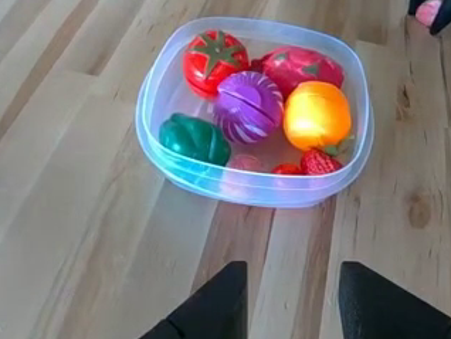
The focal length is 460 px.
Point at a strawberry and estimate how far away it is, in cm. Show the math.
Location: (318, 163)
Edges: (301, 162), (338, 162)
Span in the image = 338 - 301 = 37 px
Actual span: about 2.6 cm
Depth = focal length * actual span / span in the image = 460 * 2.6 / 37 = 32.3 cm
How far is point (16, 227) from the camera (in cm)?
30.6
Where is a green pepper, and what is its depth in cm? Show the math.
Location: (192, 136)
Edges: (160, 127), (230, 150)
Span in the image = sqrt((230 - 160)^2 + (150 - 127)^2) = 74 px
Actual span: about 5.1 cm
Depth = focal length * actual span / span in the image = 460 * 5.1 / 74 = 31.7 cm
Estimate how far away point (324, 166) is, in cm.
32.2
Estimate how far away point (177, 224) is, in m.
0.320
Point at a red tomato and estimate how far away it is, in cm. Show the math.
Location: (217, 53)
Edges: (188, 82), (236, 39)
Span in the image = sqrt((236 - 188)^2 + (82 - 39)^2) = 64 px
Actual span: about 5.0 cm
Depth = focal length * actual span / span in the image = 460 * 5.0 / 64 = 35.9 cm
